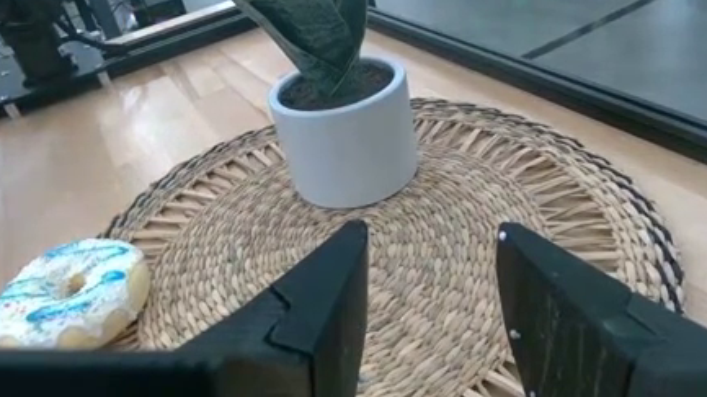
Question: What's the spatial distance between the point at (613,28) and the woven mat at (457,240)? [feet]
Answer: 7.5 ft

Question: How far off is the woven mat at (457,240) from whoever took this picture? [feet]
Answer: 1.1 ft

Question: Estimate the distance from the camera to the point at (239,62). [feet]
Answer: 2.2 ft

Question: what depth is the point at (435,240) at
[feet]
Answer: 1.1 ft

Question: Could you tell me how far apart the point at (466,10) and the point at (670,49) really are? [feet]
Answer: 3.5 ft

